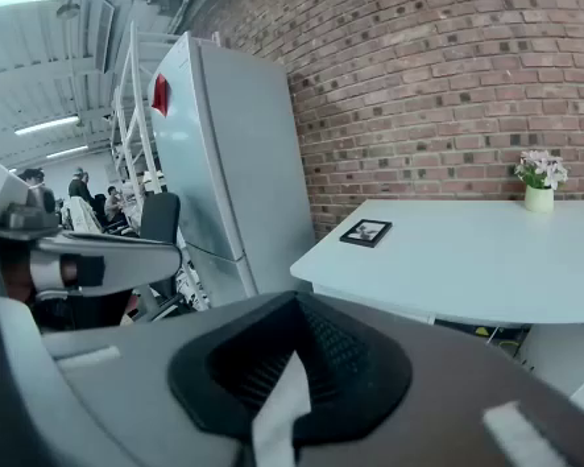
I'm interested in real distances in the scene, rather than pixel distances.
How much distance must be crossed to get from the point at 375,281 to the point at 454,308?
0.162 m

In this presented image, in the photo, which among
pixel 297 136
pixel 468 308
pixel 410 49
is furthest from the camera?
pixel 297 136

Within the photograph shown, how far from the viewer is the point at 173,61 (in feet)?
1.616

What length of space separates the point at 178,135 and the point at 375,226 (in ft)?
2.586

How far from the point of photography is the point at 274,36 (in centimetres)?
78.4

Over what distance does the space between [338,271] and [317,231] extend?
2.510 feet

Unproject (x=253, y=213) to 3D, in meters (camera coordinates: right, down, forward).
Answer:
(-0.153, -0.080, 0.786)

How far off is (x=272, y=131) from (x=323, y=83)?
0.360m

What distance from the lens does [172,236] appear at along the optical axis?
62.7 cm

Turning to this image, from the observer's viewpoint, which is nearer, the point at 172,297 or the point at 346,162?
the point at 172,297

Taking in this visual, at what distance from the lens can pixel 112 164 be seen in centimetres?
282.9

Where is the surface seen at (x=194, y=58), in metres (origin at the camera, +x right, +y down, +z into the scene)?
(-0.330, -0.551, 0.456)

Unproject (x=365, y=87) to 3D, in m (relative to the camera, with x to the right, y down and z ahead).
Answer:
(0.322, -0.618, 0.679)

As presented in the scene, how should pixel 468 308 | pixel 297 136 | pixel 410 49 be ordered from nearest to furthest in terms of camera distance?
pixel 468 308 → pixel 410 49 → pixel 297 136

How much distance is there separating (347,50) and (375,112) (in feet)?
1.051

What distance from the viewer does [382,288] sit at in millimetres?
385

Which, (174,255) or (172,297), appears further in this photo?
(172,297)

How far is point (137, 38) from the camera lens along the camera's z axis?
600mm

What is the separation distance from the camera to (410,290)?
1.166 feet

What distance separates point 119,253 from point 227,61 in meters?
0.807

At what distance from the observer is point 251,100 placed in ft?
2.235

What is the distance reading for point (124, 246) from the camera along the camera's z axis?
10.9cm

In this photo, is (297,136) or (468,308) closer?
(468,308)
